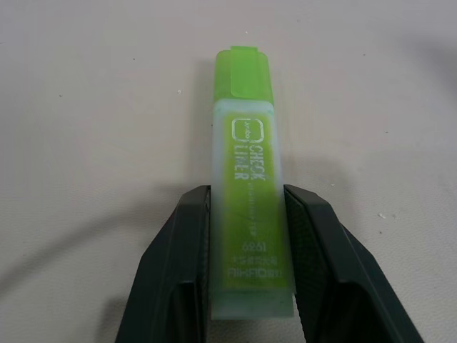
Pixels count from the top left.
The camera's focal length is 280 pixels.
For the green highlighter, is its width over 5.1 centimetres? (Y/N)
N.
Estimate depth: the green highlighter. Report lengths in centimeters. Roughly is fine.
Around 9 centimetres.
